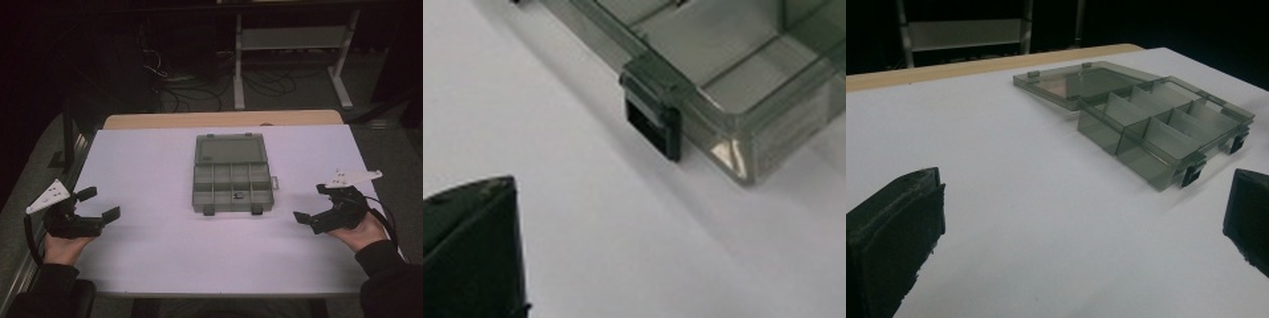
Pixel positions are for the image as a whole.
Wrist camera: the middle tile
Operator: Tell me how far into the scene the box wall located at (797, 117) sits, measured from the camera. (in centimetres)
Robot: I'd estimate 18.4 cm.
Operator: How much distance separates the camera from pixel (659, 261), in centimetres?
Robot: It's roughly 19.4 cm from the lens.
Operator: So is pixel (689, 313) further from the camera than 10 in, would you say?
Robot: no
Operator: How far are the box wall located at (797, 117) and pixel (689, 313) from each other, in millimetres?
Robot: ~69 mm
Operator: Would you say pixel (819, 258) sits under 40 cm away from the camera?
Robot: yes
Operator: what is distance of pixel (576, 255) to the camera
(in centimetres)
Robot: 20.3 cm or so.
